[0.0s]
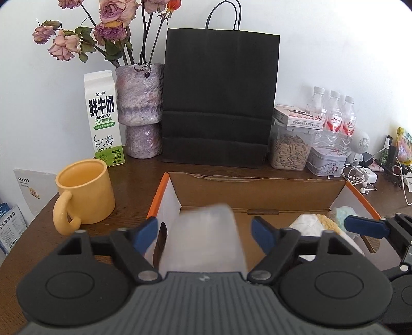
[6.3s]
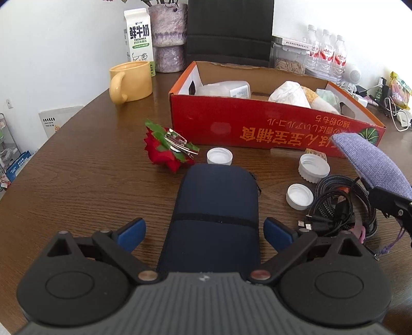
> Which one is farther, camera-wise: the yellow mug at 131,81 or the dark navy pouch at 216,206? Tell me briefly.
The yellow mug is more distant.
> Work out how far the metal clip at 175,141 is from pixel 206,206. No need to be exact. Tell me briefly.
Straight line: 9 centimeters.
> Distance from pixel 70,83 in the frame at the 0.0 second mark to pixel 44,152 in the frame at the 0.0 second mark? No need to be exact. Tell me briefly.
~36 centimeters
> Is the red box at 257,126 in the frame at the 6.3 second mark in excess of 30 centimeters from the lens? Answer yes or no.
No.
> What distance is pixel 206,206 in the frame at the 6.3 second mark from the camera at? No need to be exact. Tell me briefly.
Its depth is about 15 centimeters.
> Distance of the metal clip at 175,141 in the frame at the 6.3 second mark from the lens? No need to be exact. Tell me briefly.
It's about 20 centimeters away.
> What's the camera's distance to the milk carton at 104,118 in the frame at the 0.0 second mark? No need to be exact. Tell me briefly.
Roughly 38 centimeters from the viewpoint.
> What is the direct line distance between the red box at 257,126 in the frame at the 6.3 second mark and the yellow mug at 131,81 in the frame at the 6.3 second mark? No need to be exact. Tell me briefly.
It's about 28 centimeters.
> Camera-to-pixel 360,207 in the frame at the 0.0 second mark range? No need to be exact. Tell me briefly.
Maybe 24 centimeters.
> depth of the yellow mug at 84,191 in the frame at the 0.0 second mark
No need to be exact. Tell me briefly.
Roughly 24 centimeters from the viewpoint.
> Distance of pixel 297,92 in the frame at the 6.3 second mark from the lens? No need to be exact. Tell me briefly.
Around 27 centimeters.
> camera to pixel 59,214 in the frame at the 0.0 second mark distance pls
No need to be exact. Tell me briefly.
I'd estimate 20 centimeters.
